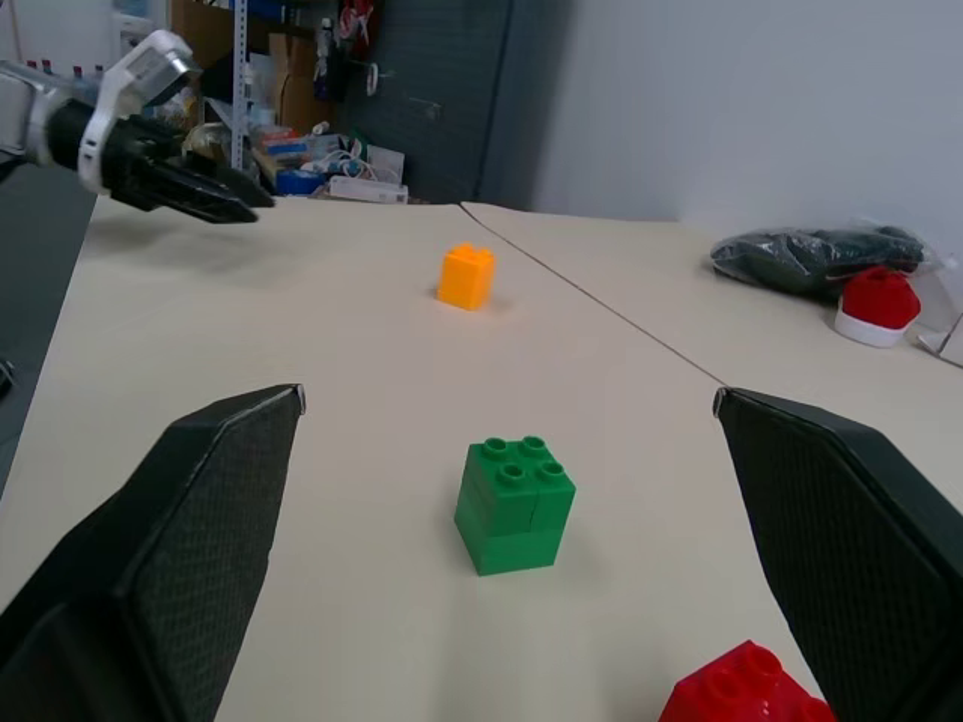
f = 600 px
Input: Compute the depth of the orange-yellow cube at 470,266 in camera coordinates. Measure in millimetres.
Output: 430 millimetres
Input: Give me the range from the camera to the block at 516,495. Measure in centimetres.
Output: 19.9 centimetres
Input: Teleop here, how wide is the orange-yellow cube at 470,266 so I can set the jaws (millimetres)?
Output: 37 millimetres
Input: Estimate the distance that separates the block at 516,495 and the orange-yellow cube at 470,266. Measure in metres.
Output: 0.257 metres
